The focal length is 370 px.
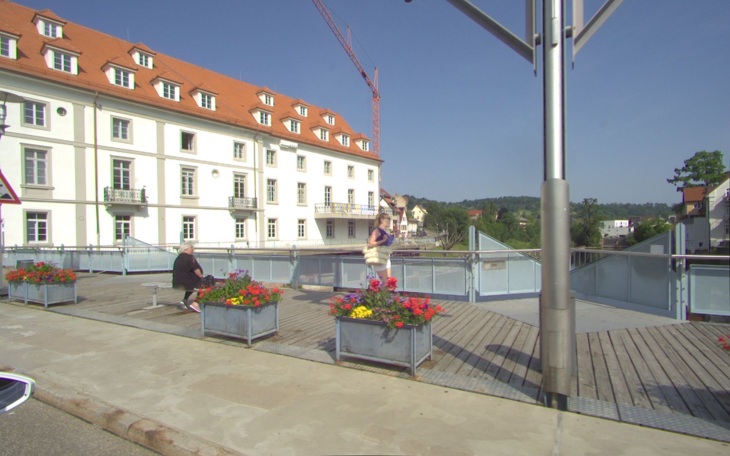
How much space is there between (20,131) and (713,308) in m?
30.6

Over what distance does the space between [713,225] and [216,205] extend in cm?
7943

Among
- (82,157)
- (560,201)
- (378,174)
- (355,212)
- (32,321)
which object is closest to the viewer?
(560,201)

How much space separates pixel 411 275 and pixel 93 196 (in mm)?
24967

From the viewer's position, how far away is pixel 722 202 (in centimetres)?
6346

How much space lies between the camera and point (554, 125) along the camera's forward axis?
2929mm

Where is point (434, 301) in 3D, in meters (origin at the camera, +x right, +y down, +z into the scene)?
(1.41, 1.31, 7.59)

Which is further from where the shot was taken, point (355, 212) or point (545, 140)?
point (355, 212)

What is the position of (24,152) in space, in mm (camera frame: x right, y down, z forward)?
(-19825, -4607, 21705)

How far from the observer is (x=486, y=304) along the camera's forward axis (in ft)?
23.8

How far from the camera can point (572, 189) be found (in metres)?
2.94

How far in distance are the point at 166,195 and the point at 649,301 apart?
2935 centimetres

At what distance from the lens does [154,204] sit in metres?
27.1

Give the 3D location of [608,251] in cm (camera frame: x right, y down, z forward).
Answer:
(447, 30, 687)

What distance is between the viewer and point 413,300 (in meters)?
7.80

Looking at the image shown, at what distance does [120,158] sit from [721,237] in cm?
8639

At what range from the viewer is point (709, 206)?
71.6 meters

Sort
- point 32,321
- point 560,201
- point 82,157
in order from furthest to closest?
point 82,157 → point 32,321 → point 560,201

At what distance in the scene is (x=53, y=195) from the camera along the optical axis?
22.7 meters

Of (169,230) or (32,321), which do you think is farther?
(169,230)

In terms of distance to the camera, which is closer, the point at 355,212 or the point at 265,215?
the point at 265,215

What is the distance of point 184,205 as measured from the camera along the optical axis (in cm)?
2871

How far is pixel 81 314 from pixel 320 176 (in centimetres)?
3448
